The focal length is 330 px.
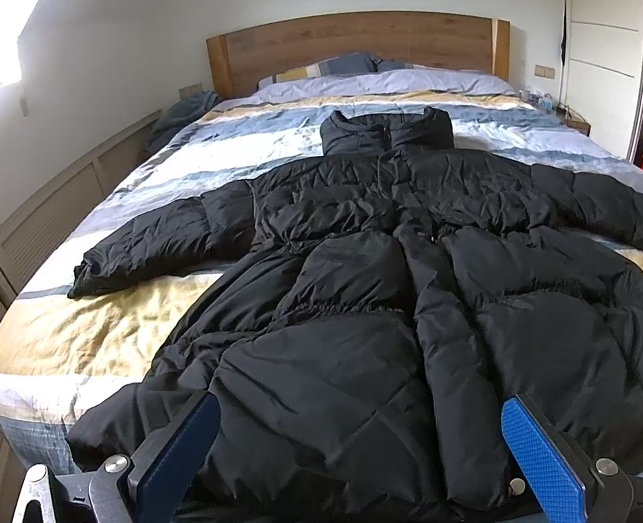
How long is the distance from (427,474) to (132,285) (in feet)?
1.583

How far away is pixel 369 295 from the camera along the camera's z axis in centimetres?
25.5

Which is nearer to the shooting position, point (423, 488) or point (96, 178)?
point (423, 488)

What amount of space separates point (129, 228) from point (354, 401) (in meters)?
0.527

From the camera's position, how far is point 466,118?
1.035m

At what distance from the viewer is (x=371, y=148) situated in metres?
0.671

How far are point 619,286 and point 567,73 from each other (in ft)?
7.802

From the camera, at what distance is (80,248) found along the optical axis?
0.615 meters

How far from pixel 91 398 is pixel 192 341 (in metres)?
0.185

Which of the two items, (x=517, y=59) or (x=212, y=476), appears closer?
(x=212, y=476)

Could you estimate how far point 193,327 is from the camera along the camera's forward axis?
1.087ft

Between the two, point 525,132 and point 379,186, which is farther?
point 525,132

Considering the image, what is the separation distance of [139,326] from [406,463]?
39.5cm

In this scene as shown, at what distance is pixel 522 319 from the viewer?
0.214m

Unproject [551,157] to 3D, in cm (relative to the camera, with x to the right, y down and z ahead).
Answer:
(59.8, -30.0, 70.0)

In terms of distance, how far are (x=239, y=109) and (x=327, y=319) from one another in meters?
1.630

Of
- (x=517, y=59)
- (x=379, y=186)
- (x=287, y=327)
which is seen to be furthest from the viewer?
(x=517, y=59)

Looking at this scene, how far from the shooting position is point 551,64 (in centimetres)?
163.4

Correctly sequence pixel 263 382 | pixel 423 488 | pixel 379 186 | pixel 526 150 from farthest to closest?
pixel 526 150, pixel 379 186, pixel 263 382, pixel 423 488

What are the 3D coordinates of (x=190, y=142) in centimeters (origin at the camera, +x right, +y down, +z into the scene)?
(-53.0, -48.1, 119.5)

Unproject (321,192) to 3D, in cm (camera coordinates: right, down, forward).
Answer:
(-0.1, -10.1, 47.9)

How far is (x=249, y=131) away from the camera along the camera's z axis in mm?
1144

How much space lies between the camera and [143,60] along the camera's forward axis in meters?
1.658
